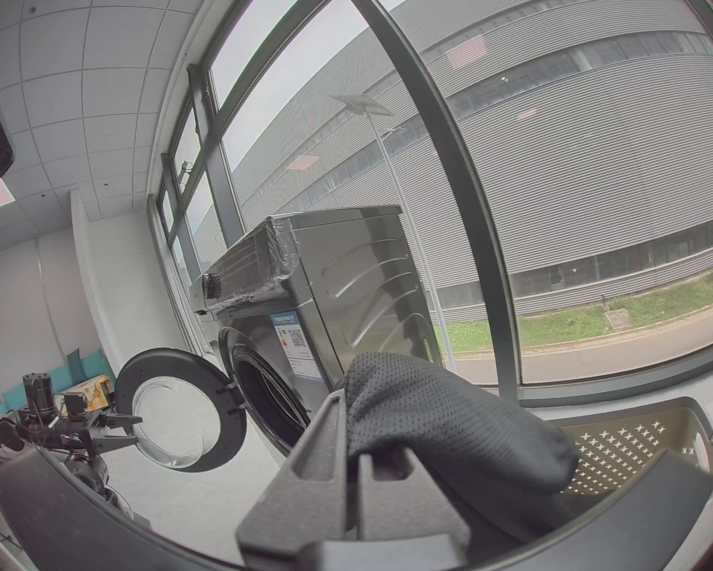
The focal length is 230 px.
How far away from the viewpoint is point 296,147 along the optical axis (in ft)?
3.388

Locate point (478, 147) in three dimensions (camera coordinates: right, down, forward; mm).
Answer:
(397, -436, 609)

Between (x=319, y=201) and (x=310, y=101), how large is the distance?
50.4cm

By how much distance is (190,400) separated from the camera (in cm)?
53.4

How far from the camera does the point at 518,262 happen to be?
2.171 feet

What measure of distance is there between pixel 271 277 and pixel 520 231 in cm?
74.5

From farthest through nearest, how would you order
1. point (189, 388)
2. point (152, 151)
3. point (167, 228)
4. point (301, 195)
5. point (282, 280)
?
1. point (167, 228)
2. point (152, 151)
3. point (301, 195)
4. point (189, 388)
5. point (282, 280)

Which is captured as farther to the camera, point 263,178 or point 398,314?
point 263,178

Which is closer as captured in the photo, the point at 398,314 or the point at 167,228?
the point at 398,314

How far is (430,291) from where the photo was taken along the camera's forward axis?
85.9 cm

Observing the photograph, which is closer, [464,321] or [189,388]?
[189,388]

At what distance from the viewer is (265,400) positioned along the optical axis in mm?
644

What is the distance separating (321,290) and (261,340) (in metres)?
0.159

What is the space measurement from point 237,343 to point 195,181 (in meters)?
2.300

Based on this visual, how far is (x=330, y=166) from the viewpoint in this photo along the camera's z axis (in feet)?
3.110

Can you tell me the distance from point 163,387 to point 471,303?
3.451 ft

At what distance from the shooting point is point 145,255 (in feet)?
9.782

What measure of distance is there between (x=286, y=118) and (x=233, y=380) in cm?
125.9

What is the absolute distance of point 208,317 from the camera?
55.2 cm

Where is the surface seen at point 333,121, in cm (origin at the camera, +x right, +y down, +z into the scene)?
(-9.5, -72.6, 85.8)

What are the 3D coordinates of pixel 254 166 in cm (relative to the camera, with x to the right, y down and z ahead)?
(-66.9, -77.7, 129.2)

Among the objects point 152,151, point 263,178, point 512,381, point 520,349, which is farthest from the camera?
point 152,151

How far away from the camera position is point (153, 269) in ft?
10.007
